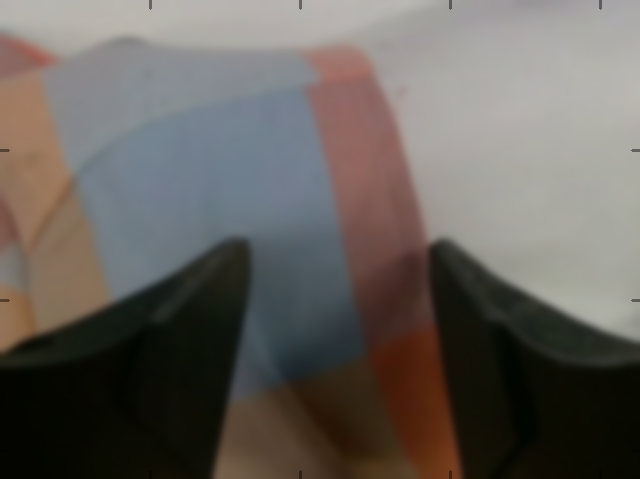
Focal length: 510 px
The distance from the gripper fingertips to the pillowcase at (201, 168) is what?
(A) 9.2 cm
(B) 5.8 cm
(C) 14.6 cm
(B)
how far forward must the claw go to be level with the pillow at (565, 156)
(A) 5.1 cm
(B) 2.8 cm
(A)
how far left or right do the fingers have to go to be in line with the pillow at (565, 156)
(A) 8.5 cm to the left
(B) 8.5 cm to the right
(B)
